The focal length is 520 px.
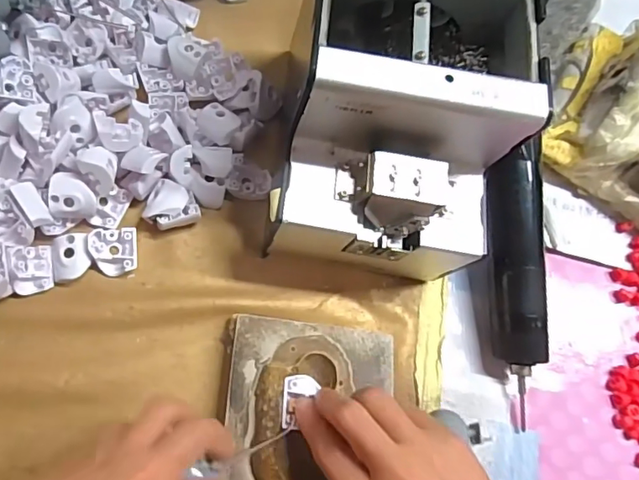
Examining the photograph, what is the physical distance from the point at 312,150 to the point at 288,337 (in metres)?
0.121

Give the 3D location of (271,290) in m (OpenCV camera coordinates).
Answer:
(-0.036, 0.035, 0.371)

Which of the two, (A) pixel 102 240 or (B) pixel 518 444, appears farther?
(B) pixel 518 444

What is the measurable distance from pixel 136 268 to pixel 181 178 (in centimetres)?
7.1

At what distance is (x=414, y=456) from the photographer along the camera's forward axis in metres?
0.272

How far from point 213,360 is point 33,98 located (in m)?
0.220

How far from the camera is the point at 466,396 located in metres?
0.383

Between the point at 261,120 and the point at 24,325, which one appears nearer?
the point at 24,325

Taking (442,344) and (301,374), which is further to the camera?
(442,344)

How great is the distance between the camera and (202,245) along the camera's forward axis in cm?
36.8

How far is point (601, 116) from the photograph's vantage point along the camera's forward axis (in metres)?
0.426

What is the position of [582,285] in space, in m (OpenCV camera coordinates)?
(0.192, 0.032, 0.433)

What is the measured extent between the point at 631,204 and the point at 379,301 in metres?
0.209

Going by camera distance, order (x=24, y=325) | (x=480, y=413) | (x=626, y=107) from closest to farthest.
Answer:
(x=24, y=325) < (x=480, y=413) < (x=626, y=107)

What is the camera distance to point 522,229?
15.10 inches

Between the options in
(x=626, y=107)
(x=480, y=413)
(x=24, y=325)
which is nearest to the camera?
(x=24, y=325)

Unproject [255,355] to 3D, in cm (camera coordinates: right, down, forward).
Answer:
(-4.3, 7.2, 33.3)

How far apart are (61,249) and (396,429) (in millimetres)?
235

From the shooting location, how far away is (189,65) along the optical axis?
1.265 ft

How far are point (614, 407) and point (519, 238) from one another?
13.5cm

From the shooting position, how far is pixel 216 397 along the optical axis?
0.342 meters

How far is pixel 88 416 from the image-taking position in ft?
1.051

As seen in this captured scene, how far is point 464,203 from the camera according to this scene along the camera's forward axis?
0.342 m
